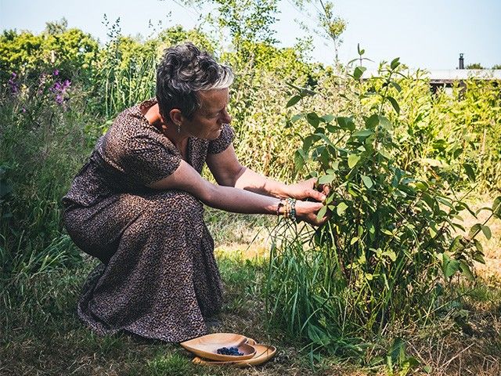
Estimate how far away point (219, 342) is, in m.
2.664
